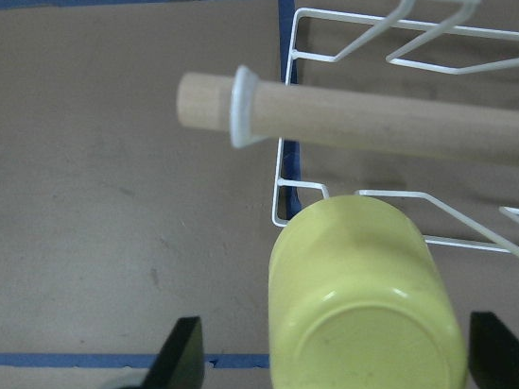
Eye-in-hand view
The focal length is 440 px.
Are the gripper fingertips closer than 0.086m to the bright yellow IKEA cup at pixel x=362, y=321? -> yes
